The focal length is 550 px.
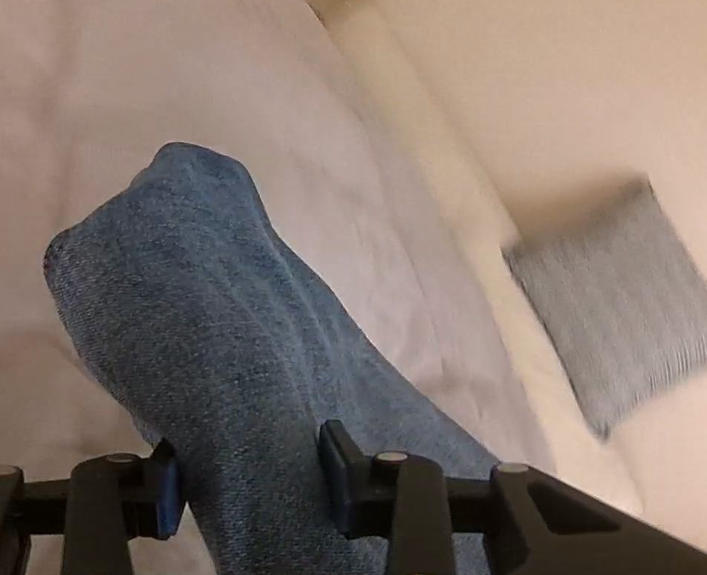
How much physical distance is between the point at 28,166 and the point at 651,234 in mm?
1065

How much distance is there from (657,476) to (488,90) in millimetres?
1019

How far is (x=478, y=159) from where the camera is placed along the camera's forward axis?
1.341 meters

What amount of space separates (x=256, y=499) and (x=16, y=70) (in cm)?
51.0

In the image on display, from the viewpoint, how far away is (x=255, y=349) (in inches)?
5.26

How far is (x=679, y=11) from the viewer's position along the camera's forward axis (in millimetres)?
1125

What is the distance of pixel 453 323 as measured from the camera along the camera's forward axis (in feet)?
2.913

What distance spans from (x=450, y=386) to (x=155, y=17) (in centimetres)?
64.0

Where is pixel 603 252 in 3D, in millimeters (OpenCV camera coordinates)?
(492, -69, 1002)

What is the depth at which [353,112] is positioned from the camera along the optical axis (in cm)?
99.1

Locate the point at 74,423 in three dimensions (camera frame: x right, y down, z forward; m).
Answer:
(-0.190, 0.094, 0.338)

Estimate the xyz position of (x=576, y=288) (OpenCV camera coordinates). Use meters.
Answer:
(0.431, 0.000, 1.002)

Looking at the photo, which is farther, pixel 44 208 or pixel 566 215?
pixel 566 215

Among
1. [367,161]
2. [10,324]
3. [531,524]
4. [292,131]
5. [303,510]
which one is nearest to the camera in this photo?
[531,524]

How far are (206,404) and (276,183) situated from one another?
0.508m

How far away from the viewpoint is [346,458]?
11.7 cm

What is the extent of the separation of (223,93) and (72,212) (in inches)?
11.13

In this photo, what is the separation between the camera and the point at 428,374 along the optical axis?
755 millimetres

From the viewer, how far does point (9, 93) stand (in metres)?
0.416

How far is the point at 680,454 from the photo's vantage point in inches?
39.24

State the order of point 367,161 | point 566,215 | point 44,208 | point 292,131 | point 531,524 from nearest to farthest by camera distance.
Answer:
point 531,524 → point 44,208 → point 292,131 → point 367,161 → point 566,215

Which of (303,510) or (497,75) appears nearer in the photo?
(303,510)

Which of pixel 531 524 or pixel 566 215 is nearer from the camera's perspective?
pixel 531 524
